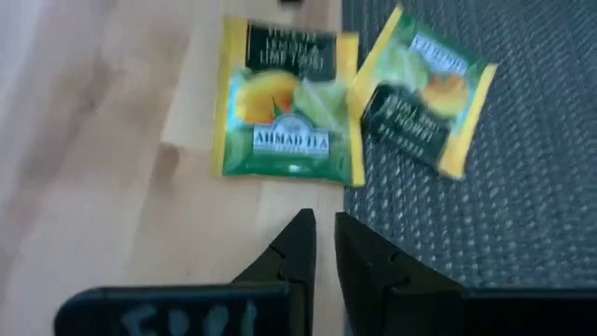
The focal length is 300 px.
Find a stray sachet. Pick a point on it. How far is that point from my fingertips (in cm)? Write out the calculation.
Where the fingertips would meet: at (329, 223), depth ≈ 11.0 cm
Stray sachet: at (286, 135), depth ≈ 12.8 cm
Ahead = object depth - fingertip depth = 12.8 - 11.0 = 1.8 cm
Right of the fingertips ≈ -1.6 cm
Down from the fingertips ≈ -3.4 cm
Straight-line distance = sqrt(ahead^2 + right^2 + down^2) = sqrt(1.8^2 + (-1.6)^2 + (-3.4)^2) = 4.2 cm
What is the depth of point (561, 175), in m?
0.16
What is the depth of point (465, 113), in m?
0.15
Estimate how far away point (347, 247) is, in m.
0.09
